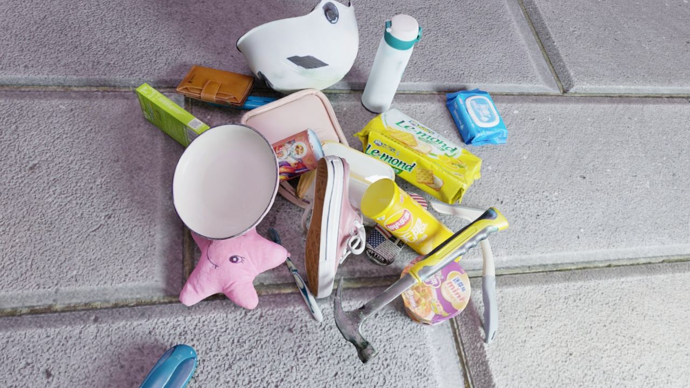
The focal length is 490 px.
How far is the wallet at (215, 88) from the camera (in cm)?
99.7
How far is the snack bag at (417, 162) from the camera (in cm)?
96.9
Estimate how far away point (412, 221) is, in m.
0.808
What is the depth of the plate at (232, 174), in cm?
80.0
